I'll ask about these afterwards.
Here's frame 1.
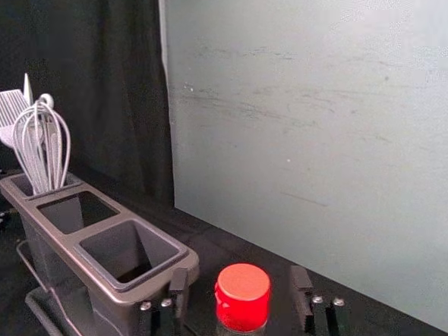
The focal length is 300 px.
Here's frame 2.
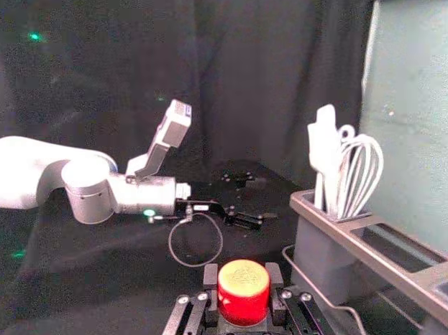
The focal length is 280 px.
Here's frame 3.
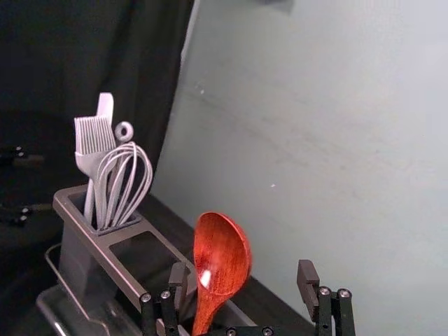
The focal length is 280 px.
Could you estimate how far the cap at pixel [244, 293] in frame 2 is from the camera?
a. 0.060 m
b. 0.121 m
b. 0.121 m
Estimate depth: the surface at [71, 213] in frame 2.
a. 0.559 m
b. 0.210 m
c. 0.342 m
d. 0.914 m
a. 0.559 m
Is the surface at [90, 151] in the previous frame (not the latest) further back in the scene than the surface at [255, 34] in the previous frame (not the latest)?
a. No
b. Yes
a. No
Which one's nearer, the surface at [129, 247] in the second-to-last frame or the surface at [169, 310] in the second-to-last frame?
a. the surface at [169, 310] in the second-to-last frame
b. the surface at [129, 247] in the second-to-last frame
a. the surface at [169, 310] in the second-to-last frame
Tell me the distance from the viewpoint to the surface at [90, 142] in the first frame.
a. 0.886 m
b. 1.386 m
a. 0.886 m
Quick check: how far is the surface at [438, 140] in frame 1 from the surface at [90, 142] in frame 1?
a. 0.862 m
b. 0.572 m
a. 0.862 m
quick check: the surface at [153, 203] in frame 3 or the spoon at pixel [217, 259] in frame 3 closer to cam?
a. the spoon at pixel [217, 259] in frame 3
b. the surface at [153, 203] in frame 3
a. the spoon at pixel [217, 259] in frame 3
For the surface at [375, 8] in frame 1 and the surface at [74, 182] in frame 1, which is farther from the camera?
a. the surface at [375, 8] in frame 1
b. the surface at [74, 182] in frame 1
a. the surface at [375, 8] in frame 1
